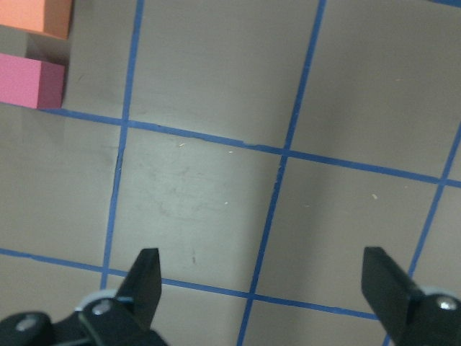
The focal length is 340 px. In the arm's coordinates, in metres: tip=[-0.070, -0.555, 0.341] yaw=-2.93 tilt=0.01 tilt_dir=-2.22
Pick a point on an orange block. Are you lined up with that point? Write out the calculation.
Orange block: pixel (44, 17)
Where the gripper would land: (247, 151)
Offset right in the image ≈ -0.247 m
Offset up in the image ≈ 0.177 m
Image right, in the arm's axes = (cos(yaw), sin(yaw)) = (cos(-2.93), sin(-2.93)) = (-0.978, -0.210)
Image up, in the arm's axes = (-sin(yaw), cos(yaw)) = (0.210, -0.978)
Move = offset right × image right + offset up × image up = -0.247 × (-0.978, -0.210) + 0.177 × (0.210, -0.978) = (0.279, -0.121) m
Target = tip + move = (-0.070, -0.555) + (0.279, -0.121) = (0.209, -0.676) m
Length of the move = √(0.279² + (-0.121)²) = 0.304 m
Lined up (within 0.02 m)? 0.304 ≥ 0.02, so no
